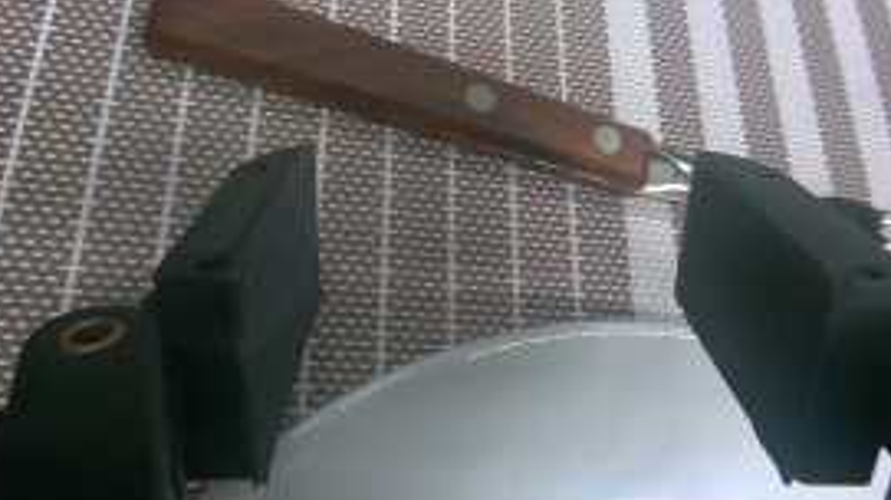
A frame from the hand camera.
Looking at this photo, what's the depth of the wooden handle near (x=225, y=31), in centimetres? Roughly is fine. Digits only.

13

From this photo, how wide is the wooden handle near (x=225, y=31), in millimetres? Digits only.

14

